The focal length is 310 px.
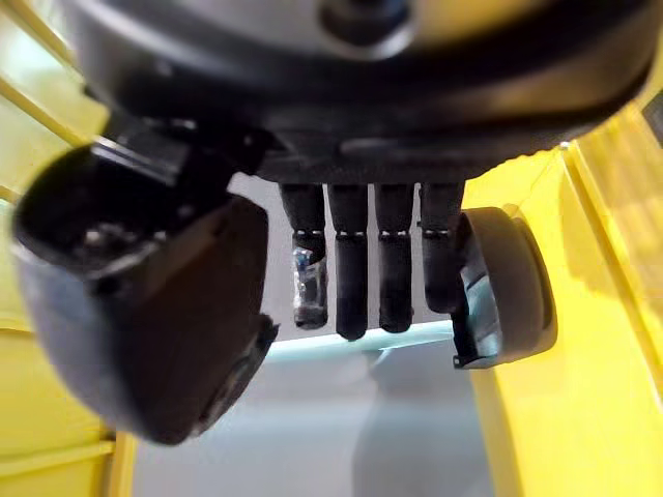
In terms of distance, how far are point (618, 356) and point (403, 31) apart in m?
0.198

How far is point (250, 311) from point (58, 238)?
0.040 meters

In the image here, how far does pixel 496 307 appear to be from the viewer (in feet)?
0.779

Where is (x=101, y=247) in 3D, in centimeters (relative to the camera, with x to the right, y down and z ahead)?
(-3.3, -0.1, 4.4)

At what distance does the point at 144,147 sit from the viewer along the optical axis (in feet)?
0.169

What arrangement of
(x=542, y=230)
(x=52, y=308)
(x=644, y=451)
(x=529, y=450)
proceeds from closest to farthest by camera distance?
(x=52, y=308)
(x=644, y=451)
(x=542, y=230)
(x=529, y=450)

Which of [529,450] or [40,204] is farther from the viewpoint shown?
[529,450]

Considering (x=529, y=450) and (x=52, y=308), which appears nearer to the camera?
(x=52, y=308)

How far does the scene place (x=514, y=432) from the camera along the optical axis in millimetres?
328

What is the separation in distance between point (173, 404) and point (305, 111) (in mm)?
60

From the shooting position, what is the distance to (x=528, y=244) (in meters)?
0.251

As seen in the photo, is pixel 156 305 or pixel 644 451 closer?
pixel 156 305

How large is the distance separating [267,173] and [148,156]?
3.1 centimetres

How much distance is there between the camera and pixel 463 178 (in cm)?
8.2

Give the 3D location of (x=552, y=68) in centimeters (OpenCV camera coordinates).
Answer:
(3.2, -2.8, 4.7)

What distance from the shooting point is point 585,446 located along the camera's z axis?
197 mm

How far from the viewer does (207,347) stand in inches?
2.57

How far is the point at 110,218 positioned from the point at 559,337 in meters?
0.261

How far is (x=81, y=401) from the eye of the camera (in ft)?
0.182

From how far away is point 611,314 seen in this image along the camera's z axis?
0.164 meters

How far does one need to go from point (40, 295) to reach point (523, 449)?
39.2 cm

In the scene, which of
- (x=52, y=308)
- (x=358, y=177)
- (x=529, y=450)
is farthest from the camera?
(x=529, y=450)

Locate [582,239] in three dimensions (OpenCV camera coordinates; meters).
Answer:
(0.141, -0.008, 0.183)
